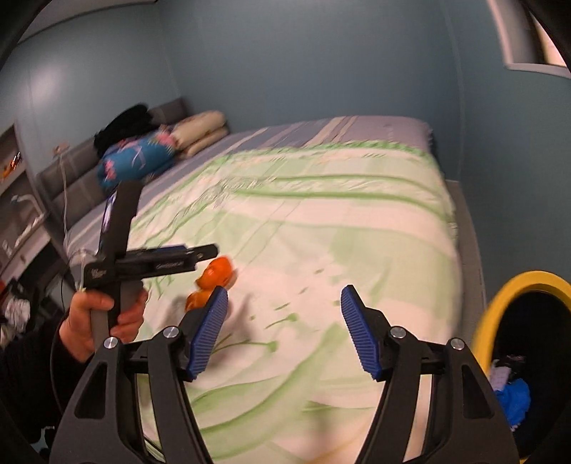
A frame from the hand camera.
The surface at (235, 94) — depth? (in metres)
About 1.74 m from the camera.

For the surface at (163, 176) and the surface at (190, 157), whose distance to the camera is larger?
That would be the surface at (190, 157).

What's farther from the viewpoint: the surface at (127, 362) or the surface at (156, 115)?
The surface at (156, 115) is deeper.

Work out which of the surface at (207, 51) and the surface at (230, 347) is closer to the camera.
I'd say the surface at (230, 347).

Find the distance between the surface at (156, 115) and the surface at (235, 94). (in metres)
~0.90 m

